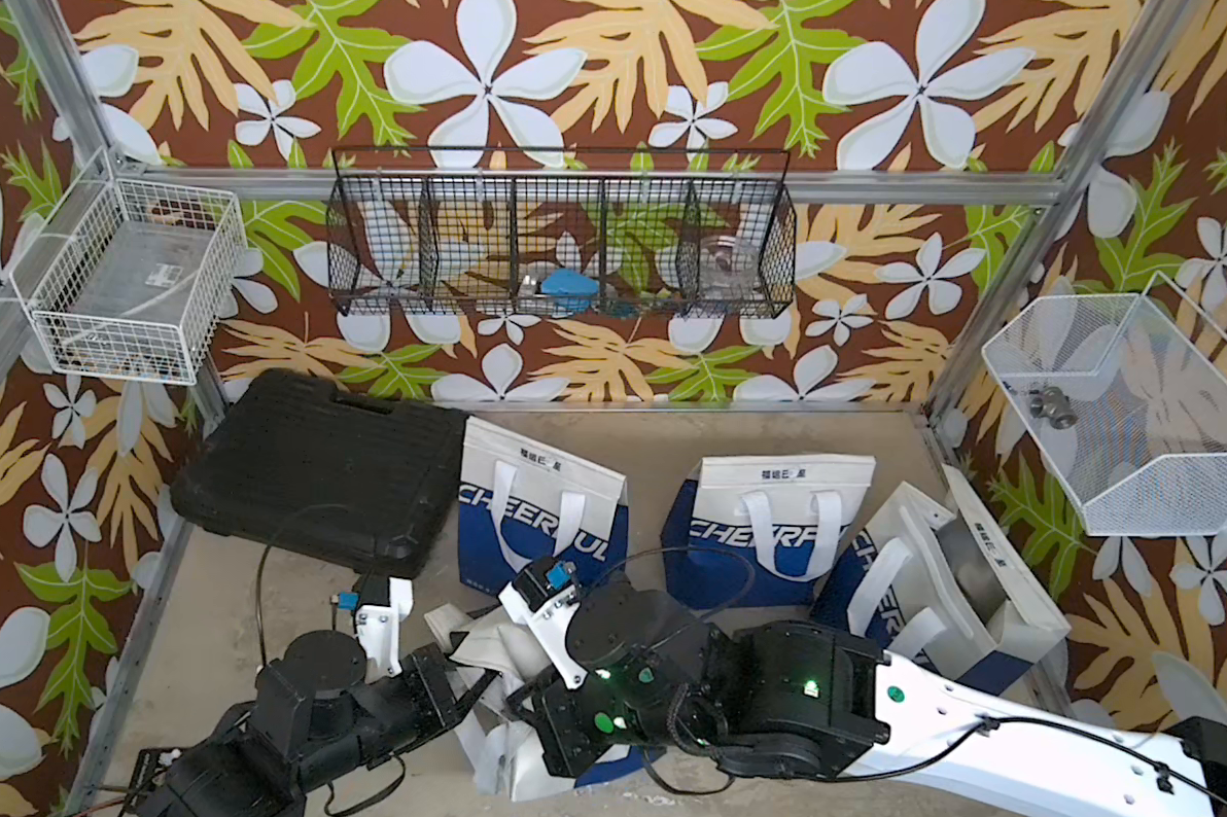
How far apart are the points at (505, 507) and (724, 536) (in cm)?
25.7
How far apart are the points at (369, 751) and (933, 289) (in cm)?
101.1
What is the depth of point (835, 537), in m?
0.853
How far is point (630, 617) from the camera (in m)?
0.440
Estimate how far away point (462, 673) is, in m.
0.671
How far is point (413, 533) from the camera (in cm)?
98.2
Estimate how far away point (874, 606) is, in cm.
79.5
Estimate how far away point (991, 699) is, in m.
0.432
